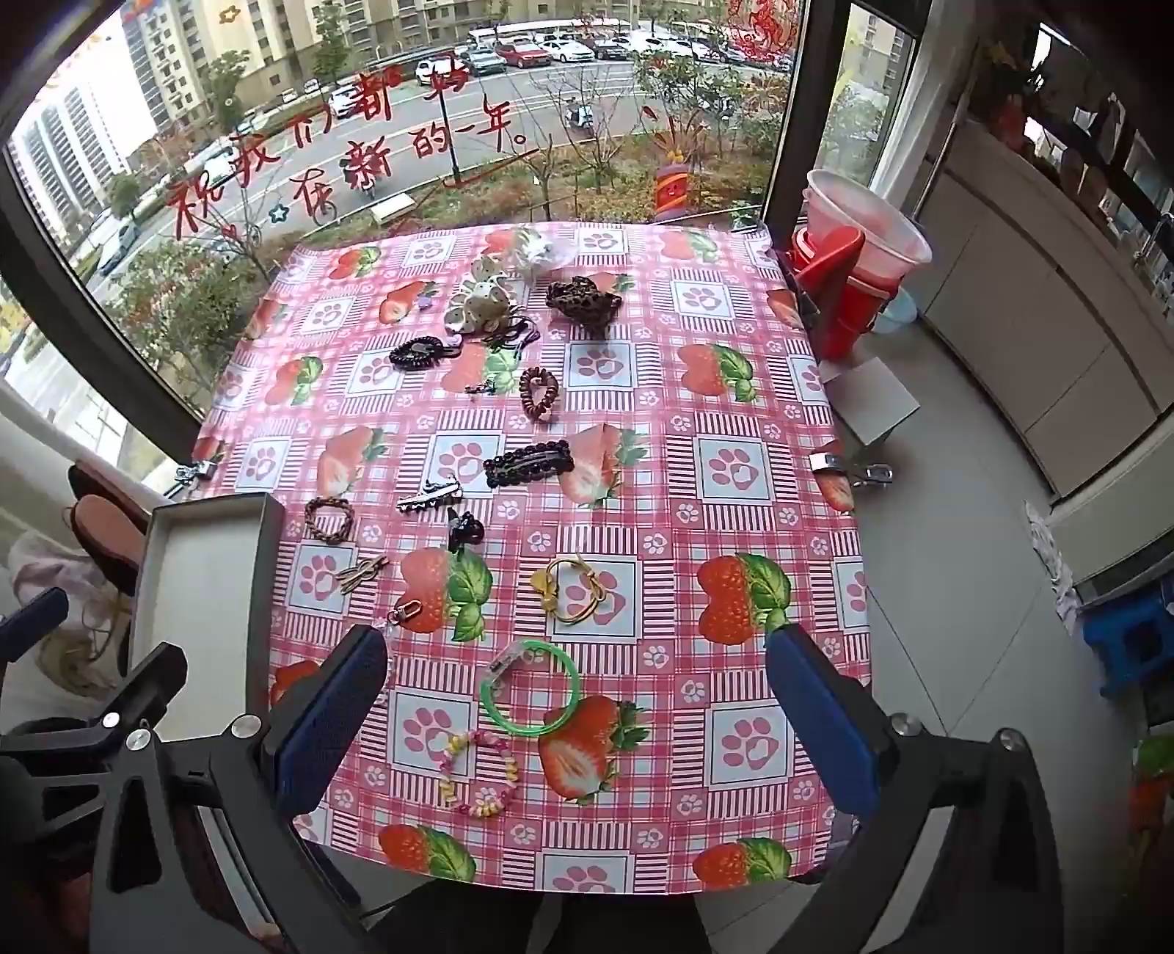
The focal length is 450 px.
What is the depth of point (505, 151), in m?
0.674
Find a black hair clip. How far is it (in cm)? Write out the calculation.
Position in the image: (536, 461)
Opposite edges: (486, 474), (570, 453)
Span in pixels = √((570 - 486)² + (474 - 453)²) = 87 px
Physical span ≈ 7.9 cm
Distance = focal length · physical span / span in pixels = 450 · 7.9 / 87 = 40.9 cm
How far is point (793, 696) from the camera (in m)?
0.090
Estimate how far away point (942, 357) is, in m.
1.206
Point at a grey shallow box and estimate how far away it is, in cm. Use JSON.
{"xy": [205, 581], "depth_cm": 36.4}
